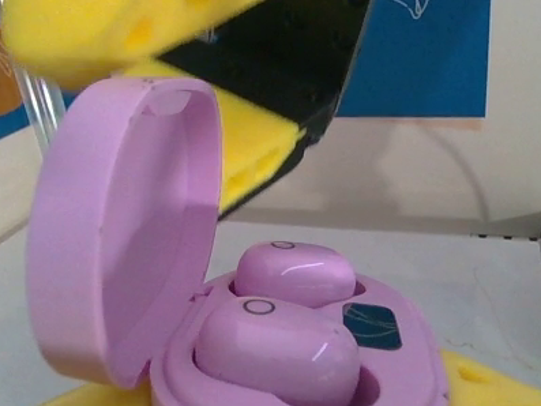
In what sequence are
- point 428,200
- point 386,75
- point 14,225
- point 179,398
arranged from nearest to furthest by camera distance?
point 179,398
point 386,75
point 428,200
point 14,225

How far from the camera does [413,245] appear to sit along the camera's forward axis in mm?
636

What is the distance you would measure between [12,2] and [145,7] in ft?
0.067

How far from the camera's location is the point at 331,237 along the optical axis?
680 millimetres

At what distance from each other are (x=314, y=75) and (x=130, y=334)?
11.0 cm

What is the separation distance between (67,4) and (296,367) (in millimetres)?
60

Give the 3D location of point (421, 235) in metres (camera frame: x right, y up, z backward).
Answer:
(0.187, -0.039, -0.656)

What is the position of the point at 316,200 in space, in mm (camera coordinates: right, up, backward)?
(68, 3, -779)

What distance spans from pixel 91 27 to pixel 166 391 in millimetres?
52

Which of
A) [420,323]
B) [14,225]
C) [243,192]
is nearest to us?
[420,323]

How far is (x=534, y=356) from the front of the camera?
1.483ft

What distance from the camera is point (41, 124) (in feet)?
2.793

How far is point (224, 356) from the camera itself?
6.4cm

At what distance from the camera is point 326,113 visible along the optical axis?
0.162 m

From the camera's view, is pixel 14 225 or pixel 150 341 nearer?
pixel 150 341

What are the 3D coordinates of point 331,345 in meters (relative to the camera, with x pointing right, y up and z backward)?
(0.007, -0.017, -0.064)

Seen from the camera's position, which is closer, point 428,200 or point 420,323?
point 420,323

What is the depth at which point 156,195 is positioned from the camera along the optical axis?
0.089m

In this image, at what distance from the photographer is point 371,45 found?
65.4cm

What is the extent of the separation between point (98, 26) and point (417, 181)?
2.211 feet

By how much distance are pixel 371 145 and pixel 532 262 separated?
0.817ft

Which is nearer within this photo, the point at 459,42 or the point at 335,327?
the point at 335,327

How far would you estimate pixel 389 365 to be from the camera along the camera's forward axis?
0.069 meters
